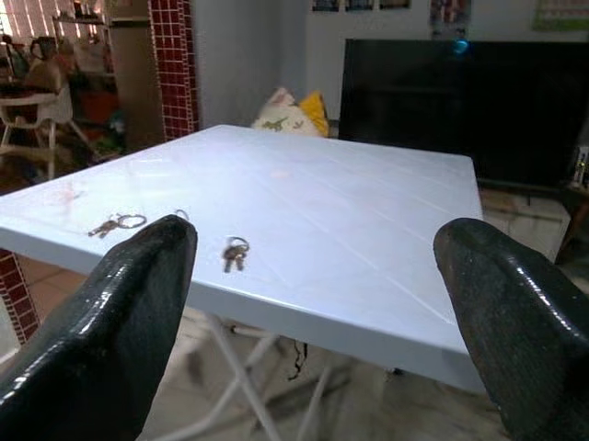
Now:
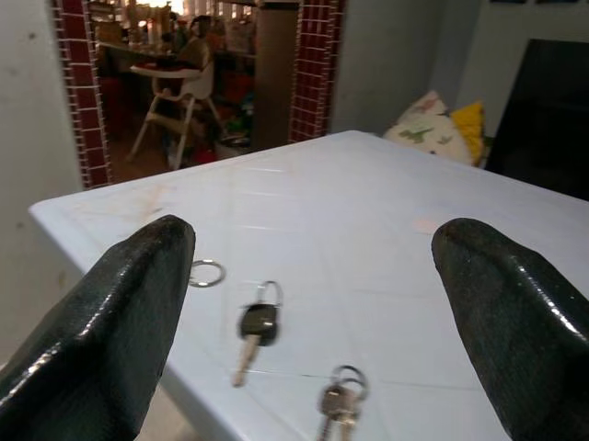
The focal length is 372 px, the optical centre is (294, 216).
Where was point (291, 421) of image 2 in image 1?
[211, 266]
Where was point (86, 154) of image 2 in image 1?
out of view
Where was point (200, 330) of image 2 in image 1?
hidden
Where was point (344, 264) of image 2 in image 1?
[229, 201]
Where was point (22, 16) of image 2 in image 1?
out of view
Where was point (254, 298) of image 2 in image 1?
hidden
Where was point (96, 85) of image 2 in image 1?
out of view
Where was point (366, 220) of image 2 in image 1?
[240, 177]
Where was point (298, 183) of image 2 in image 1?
[184, 165]
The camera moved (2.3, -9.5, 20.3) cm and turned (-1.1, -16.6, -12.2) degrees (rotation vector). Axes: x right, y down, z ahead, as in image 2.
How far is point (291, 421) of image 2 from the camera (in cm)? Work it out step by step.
Same point in image 1: (211, 266)
Lens distortion: small
With the camera's turn undone = (211, 266) rotated by (1.1, 16.6, 12.2) degrees = (312, 251)
Parallax in y = 251 - 421 = -170 px
Pixels from centre = 251 - 216 = 35 px
Depth = (focal length × move down - pixels from centre × move ahead) / parallax = (372 × (-9.5) - 35 × 20.3) / (-170) = (-3534 - 710.5) / (-170) = -4244.5 / (-170) = 25.0 cm
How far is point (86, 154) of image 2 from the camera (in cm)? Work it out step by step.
Same point in image 1: out of view, so can't triangulate
Estimated depth ≈ 91.0 cm
